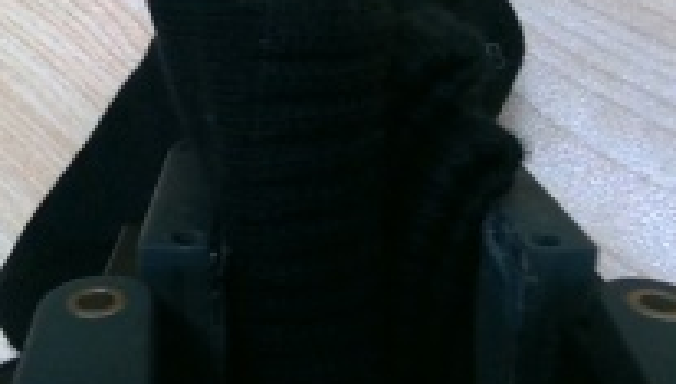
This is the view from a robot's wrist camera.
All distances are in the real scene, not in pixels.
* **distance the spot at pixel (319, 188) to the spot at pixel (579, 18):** 0.065 m
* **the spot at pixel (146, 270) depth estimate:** 0.074 m
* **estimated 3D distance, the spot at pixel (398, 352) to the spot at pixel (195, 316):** 0.025 m
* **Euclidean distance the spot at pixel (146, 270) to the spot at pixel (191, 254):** 0.005 m
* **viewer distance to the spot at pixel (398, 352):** 0.087 m
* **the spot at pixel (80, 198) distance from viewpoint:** 0.112 m
